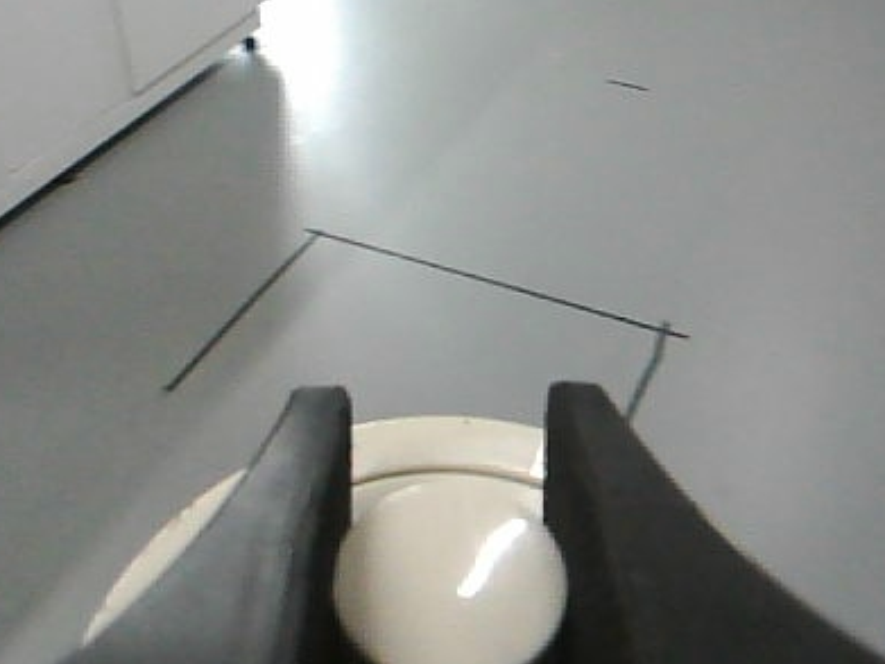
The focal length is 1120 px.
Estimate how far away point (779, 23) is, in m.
2.602
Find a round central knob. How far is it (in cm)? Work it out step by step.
Pixel: (451, 574)
Endpoints: (358, 646), (540, 524)
Apparent size = √((540 - 358)² + (646 - 524)²) = 219 px
Actual size ≈ 2.0 cm
Distance = focal length × actual size / apparent size = 1120 × 2.0 / 219 = 10.2 cm
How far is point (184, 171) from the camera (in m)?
2.084
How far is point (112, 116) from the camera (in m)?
2.071
